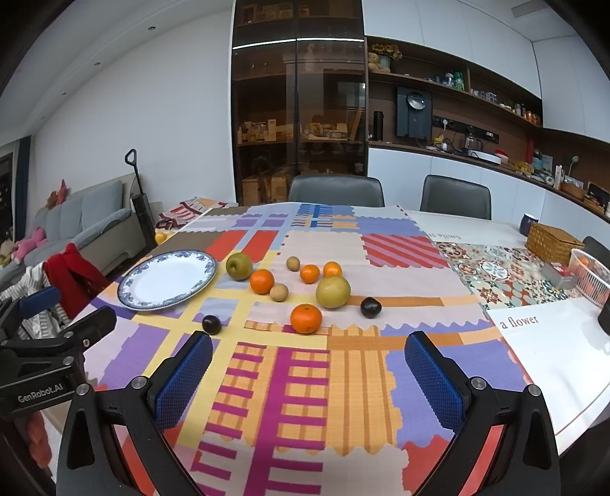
(1) From this vantage point, how far off is the pear?
Solution: ~32.3 cm
(2) Tell me if the pear would slide into a 3.1 cm opening without touching the sides.
Solution: no
